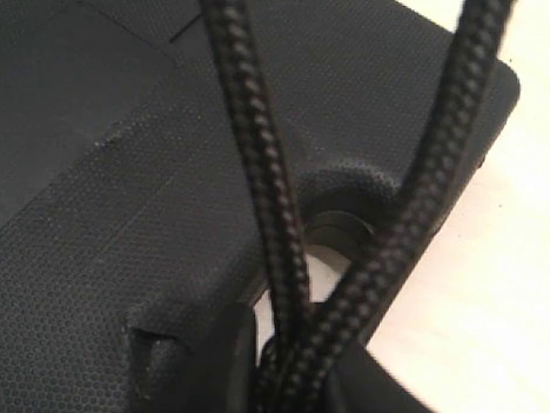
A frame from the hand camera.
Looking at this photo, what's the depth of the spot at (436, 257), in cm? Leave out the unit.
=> 26.2
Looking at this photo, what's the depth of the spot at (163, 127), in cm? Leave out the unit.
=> 17.8
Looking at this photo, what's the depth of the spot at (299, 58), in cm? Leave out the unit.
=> 20.1
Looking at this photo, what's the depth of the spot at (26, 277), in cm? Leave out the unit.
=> 15.2
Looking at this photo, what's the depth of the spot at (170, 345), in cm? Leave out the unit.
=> 15.1
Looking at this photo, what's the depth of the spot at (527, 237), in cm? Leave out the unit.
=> 27.3
